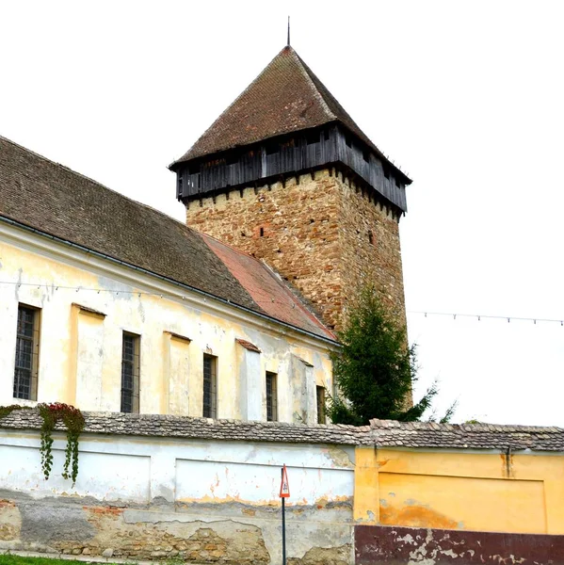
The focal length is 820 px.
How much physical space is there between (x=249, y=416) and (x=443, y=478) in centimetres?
1235

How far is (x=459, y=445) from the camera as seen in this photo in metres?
13.5

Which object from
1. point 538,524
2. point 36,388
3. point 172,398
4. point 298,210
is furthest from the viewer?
point 298,210

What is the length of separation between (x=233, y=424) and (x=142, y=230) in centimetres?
1307

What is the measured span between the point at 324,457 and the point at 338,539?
52.6 inches

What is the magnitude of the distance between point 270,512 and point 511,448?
13.4 ft

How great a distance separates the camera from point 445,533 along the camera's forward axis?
13.1 metres

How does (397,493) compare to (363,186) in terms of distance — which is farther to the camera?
(363,186)

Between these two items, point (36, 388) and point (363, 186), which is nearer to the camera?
point (36, 388)

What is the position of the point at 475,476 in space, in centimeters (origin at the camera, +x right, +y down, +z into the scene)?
(315, 316, 1345)

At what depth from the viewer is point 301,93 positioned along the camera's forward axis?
3731 centimetres

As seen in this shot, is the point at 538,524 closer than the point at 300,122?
Yes

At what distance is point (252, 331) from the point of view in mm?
26984

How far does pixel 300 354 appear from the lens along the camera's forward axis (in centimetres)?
2931

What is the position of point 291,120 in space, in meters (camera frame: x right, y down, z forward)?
(0.41, -7.06, 35.81)

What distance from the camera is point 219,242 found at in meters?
33.2

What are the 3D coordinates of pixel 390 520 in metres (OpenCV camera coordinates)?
(1.77, 3.89, 13.48)

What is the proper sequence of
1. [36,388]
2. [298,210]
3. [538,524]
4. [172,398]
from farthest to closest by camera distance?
[298,210] → [172,398] → [36,388] → [538,524]

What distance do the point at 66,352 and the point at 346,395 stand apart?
8.55 m

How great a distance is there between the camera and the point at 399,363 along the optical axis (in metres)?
24.5

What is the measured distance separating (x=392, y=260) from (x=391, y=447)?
25241mm

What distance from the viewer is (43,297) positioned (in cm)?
1930

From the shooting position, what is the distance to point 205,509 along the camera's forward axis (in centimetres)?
1353
